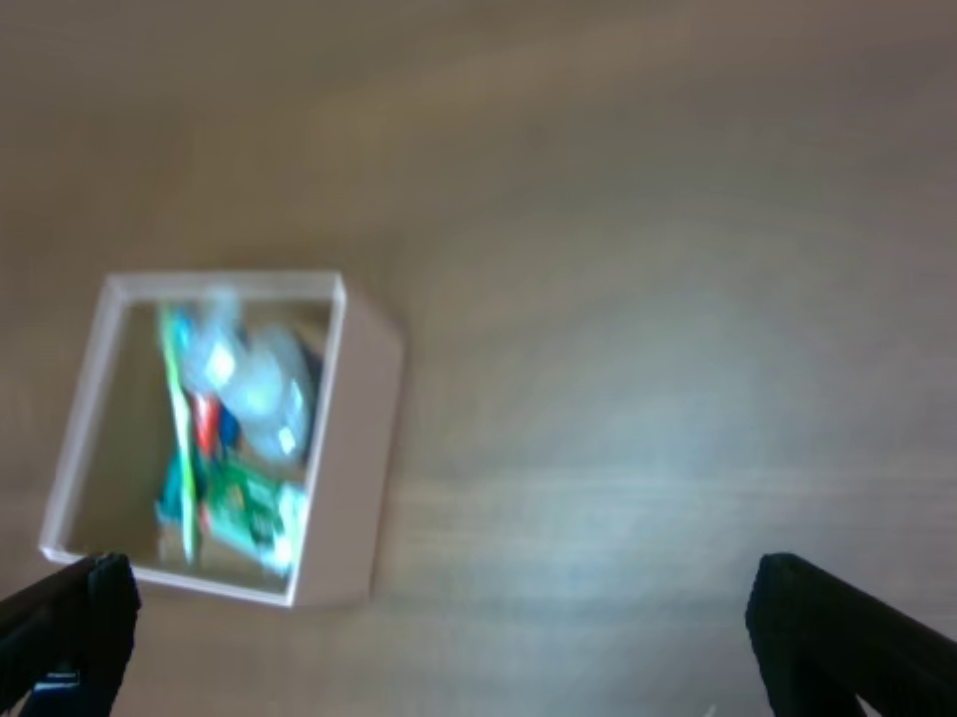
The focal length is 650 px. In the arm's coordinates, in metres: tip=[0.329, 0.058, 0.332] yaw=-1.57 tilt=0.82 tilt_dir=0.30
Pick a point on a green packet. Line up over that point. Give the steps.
Green packet: at (254, 504)
Going straight down, the gripper lands at: (598, 591)
Error right in the image: about -0.232 m
Error up in the image: about 0.056 m
Image right, in the arm's axes = (cos(yaw), sin(yaw)) = (cos(-1.57), sin(-1.57)) = (0.001, -1.000)
Image up, in the arm's axes = (-sin(yaw), cos(yaw)) = (1.000, 0.001)
Move = error right * image right + error up * image up = -0.232 * (0.001, -1.000) + 0.056 * (1.000, 0.001) = (0.056, 0.232) m
Goal = tip + move = (0.329, 0.058) + (0.056, 0.232) = (0.385, 0.290) m
Length of the move = sqrt(0.056^2 + 0.232^2) = 0.239 m
Lined up to begin with (within 0.02 m)? 0.239 >= 0.02, so no
